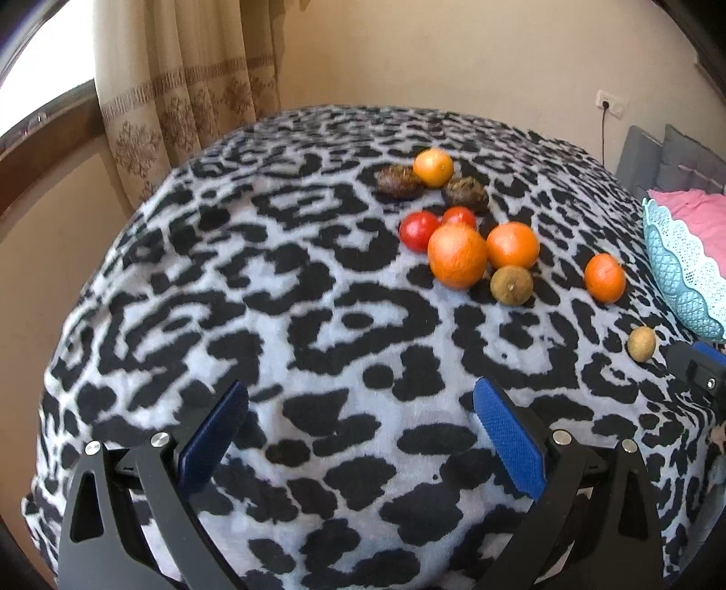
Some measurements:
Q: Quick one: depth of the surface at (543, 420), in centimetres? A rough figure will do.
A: 11cm
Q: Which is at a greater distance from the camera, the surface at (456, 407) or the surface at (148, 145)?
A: The surface at (148, 145)
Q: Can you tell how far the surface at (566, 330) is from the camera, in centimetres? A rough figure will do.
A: 15cm
